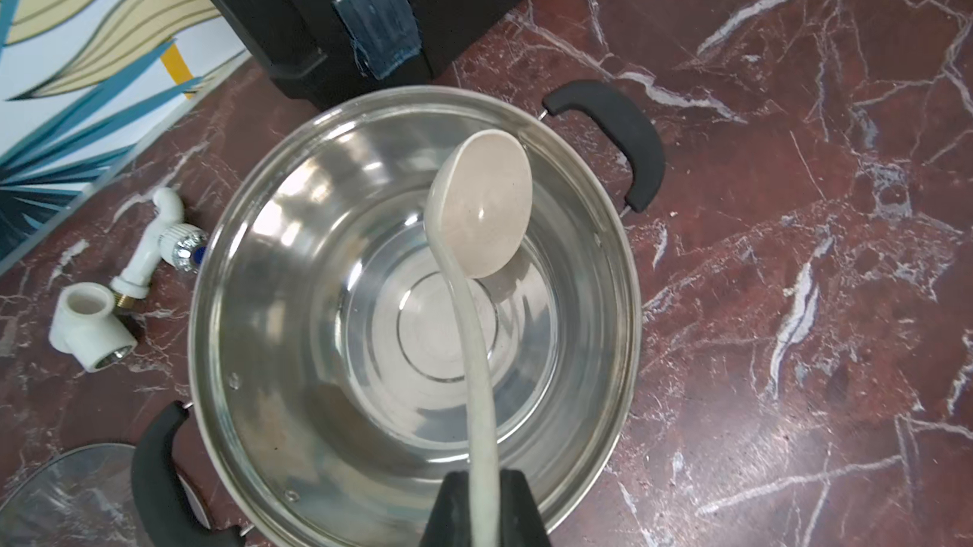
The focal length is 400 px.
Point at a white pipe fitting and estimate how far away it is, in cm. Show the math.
Pixel: (90, 333)
Endpoints: (52, 344), (112, 313)
Size in the image = √((112 − 52)² + (344 − 313)²) = 68 px
True size ≈ 5.8 cm
Distance = focal length × true size / size in the image = 400 × 5.8 / 68 = 34.1 cm
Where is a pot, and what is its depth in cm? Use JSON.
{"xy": [325, 368], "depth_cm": 30.5}
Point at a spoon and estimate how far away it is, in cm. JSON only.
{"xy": [477, 214], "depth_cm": 26.1}
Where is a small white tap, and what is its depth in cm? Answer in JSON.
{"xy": [174, 241], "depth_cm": 34.7}
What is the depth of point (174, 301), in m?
0.376
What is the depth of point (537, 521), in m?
0.076
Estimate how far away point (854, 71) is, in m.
0.342
